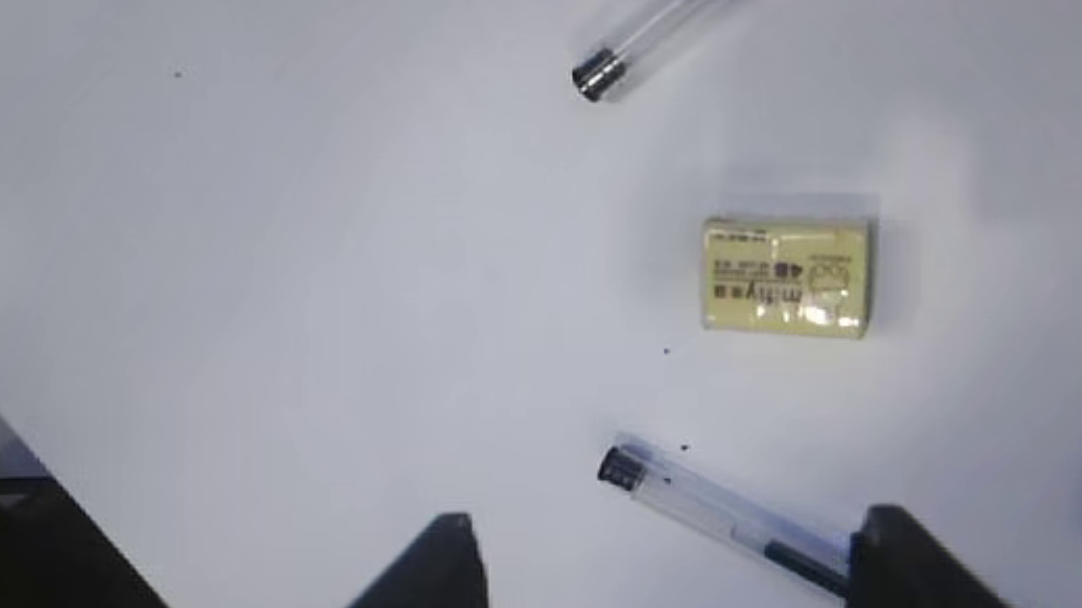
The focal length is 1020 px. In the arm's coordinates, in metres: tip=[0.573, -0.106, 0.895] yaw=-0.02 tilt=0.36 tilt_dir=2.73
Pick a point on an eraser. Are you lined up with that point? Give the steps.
Eraser: at (786, 274)
Where the gripper would land: (793, 335)
Gap right in the picture ≈ -0.001 m
Gap up in the picture ≈ 0.012 m
Picture right, in the arm's axes = (cos(yaw), sin(yaw)) = (cos(-0.02), sin(-0.02)) = (1.000, -0.020)
Picture up, in the arm's axes = (-sin(yaw), cos(yaw)) = (0.020, 1.000)
Move = gap right · picture right + gap up · picture up = -0.001 · (1.000, -0.020) + 0.012 · (0.020, 1.000) = (-0.001, 0.012) m
New position = tip + move = (0.573, -0.106) + (-0.001, 0.012) = (0.572, -0.094) m
Distance to move = √((-0.001)² + 0.012²) = 0.012 m
Lined up (within 0.02 m)? 0.012 < 0.02, so yes
